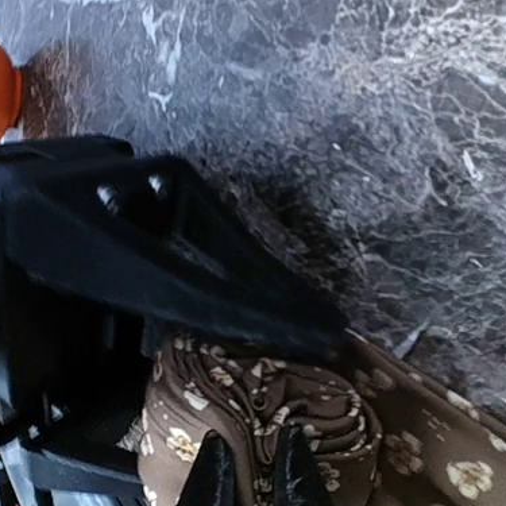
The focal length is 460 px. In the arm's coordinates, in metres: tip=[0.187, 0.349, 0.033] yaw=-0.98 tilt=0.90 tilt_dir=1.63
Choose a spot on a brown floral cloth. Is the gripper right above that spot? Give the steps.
Brown floral cloth: pixel (416, 464)
Where the gripper would land: (253, 450)
Error right in the picture ≈ 0.029 m
Error up in the picture ≈ -0.002 m
Picture right, in the arm's axes = (cos(yaw), sin(yaw)) = (cos(-0.98), sin(-0.98)) = (0.557, -0.830)
Picture up, in the arm's axes = (-sin(yaw), cos(yaw)) = (0.830, 0.557)
Move = error right · picture right + error up · picture up = 0.029 · (0.557, -0.830) + (-0.002) · (0.830, 0.557) = (0.014, -0.025) m
Goal = tip + move = (0.187, 0.349) + (0.014, -0.025) = (0.201, 0.324) m
Length of the move = √(0.014² + (-0.025)²) = 0.029 m
Lined up (within 0.02 m)? 0.029 ≥ 0.02, so no
